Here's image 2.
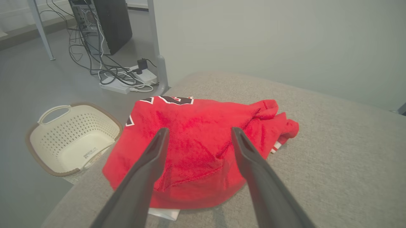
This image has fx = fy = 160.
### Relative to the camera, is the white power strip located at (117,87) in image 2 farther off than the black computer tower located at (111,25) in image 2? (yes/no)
no

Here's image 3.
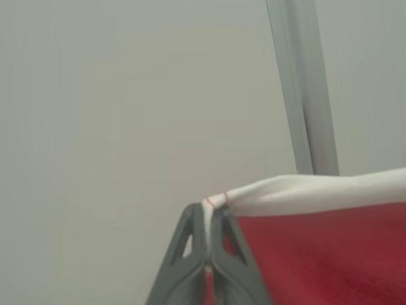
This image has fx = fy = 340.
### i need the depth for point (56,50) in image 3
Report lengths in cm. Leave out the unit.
36.5

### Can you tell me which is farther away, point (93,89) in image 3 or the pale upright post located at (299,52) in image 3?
pale upright post located at (299,52) in image 3

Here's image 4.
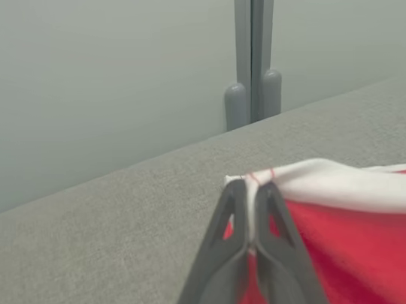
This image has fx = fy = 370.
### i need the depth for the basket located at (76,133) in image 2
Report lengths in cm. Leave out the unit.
65.6

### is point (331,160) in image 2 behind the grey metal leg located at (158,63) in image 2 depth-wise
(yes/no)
no

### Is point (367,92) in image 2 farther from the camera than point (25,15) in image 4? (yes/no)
yes

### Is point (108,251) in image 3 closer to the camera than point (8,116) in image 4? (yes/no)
yes

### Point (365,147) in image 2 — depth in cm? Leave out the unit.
21.9

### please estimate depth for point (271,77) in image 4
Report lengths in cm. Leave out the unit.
65.3

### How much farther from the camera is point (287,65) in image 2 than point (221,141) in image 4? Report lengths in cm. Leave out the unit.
23.0

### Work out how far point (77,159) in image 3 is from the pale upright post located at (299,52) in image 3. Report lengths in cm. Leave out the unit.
30.1

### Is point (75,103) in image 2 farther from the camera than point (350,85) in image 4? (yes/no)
no

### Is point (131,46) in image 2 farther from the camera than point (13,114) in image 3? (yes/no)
yes

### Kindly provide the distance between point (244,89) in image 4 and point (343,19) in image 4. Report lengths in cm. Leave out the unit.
22.5

